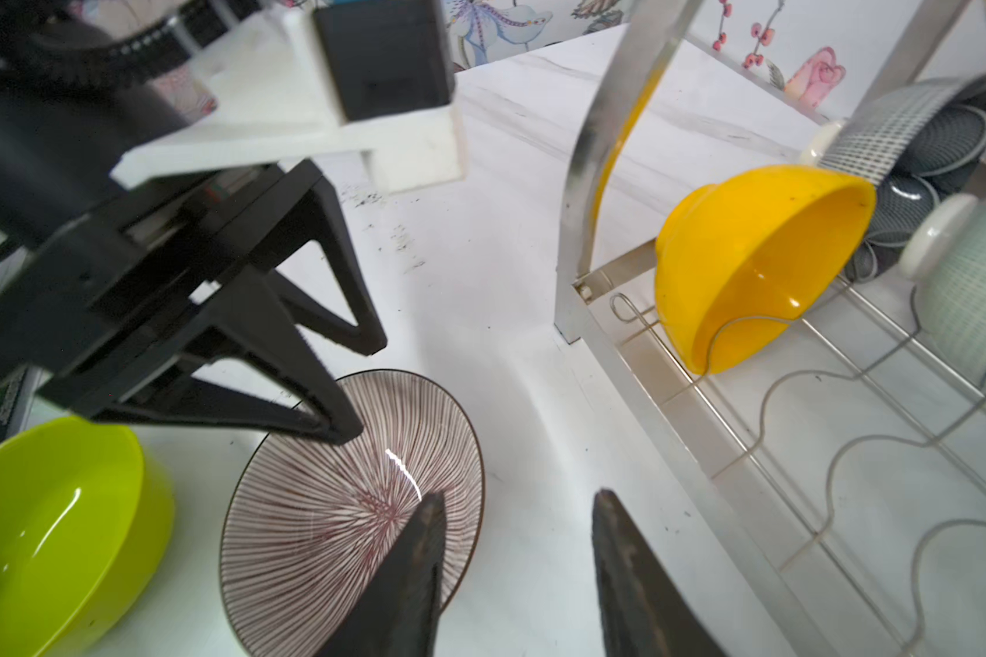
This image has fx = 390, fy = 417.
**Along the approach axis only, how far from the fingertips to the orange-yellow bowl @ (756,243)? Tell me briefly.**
0.083 m along the approach axis.

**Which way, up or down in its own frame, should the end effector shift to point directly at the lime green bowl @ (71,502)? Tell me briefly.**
You'd move down.

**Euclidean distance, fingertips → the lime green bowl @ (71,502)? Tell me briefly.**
Roughly 0.294 m.

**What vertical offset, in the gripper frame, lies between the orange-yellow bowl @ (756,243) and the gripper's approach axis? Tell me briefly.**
A correction of 0.033 m up.

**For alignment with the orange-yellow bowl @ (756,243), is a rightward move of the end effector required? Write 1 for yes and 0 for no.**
1

